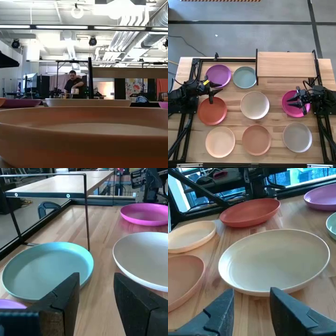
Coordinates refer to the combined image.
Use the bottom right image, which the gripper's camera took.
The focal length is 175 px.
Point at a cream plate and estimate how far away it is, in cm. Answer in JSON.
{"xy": [275, 259], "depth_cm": 35.8}
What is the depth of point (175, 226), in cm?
72.0
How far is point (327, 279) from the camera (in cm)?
28.1
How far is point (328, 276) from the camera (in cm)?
28.6
